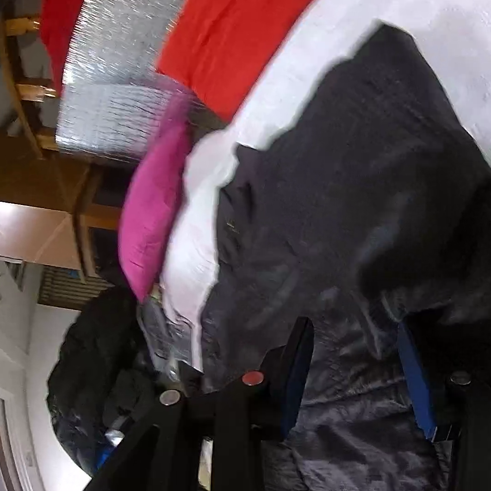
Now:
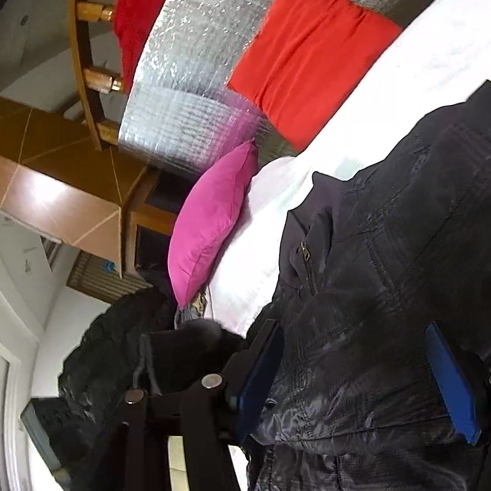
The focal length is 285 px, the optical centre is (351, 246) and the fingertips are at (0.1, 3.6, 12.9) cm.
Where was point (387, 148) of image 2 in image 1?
[294, 112]
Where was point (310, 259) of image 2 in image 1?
[238, 234]
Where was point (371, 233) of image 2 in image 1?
[281, 202]
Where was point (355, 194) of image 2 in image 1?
[268, 164]
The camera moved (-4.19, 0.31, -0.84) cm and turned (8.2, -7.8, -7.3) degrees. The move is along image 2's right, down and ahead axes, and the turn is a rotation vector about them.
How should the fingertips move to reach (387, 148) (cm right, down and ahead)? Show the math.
In image 1: (294, 112)
Lens distortion: too large to triangulate
Estimated depth ≈ 33.3 cm
Right of the camera ≈ 4.4 cm
Down from the camera ≈ -12.1 cm
Offset = (right, down, depth) - fingertips = (4.4, -12.1, 33.3) - (0.1, 3.6, 12.9) = (4.3, -15.7, 20.4) cm
Would closing now pinch that exact spot? no
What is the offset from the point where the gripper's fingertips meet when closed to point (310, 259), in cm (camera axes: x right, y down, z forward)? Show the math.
In image 1: (238, 234)
Lens distortion: too large to triangulate
Estimated depth ≈ 34.4 cm
Right of the camera = (x - centre x) · depth / focal length = (310 - 351) · 34.4 / 285 = -4.9 cm
Down from the camera = (y - centre y) · depth / focal length = (259 - 246) · 34.4 / 285 = 1.6 cm
Offset = (right, down, depth) - fingertips = (-4.9, 1.6, 34.4) - (0.1, 3.6, 12.9) = (-5.0, -2.0, 21.5) cm
Would closing now pinch that exact spot? no
